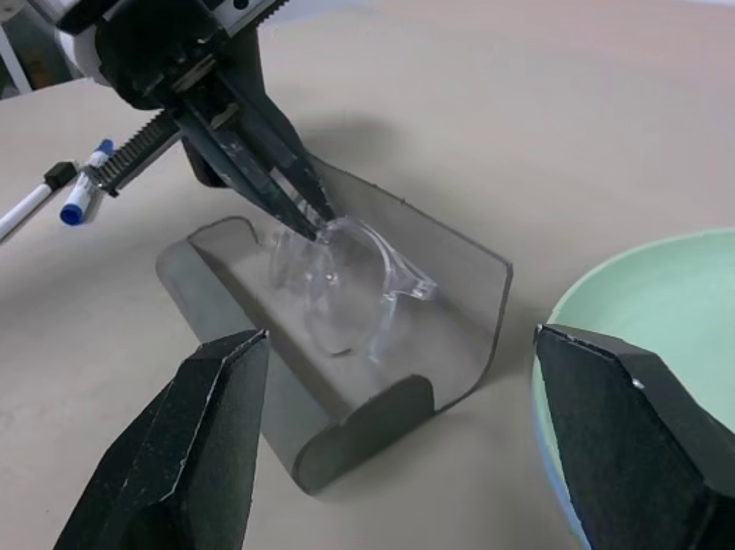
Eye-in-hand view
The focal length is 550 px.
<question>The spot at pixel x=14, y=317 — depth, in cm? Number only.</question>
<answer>27.9</answer>
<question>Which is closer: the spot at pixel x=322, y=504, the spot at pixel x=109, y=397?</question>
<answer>spot at pixel x=322, y=504</answer>
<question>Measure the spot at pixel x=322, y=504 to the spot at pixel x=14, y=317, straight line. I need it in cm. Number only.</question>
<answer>20.5</answer>
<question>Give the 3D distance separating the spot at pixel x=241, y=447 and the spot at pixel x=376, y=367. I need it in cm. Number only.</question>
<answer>13.4</answer>
